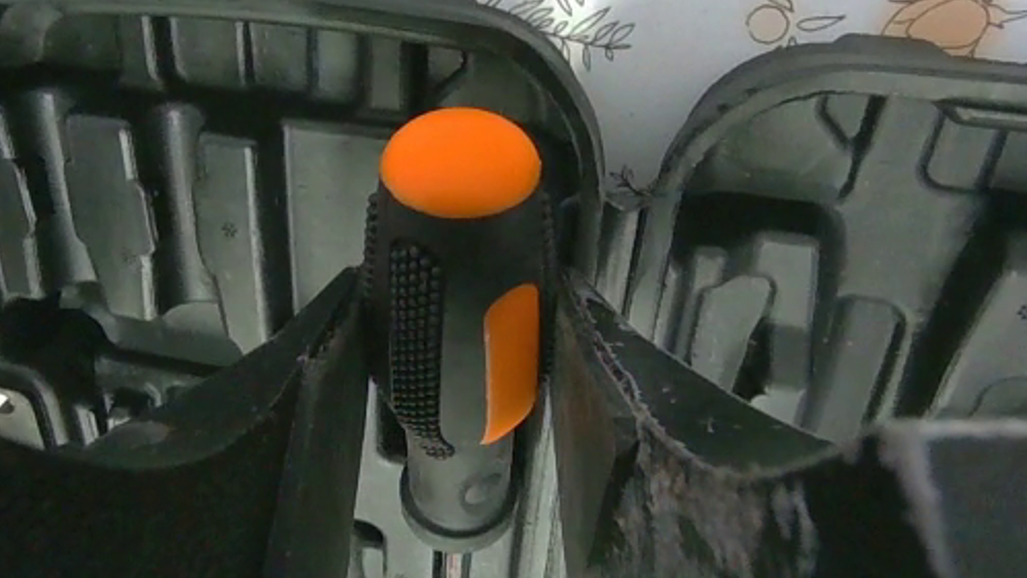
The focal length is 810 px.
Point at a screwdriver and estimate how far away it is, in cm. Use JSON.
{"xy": [459, 225], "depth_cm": 11.5}
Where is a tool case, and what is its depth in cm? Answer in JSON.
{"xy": [871, 235], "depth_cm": 15.0}
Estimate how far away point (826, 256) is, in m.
0.152
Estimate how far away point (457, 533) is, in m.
0.159
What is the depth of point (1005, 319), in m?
0.148
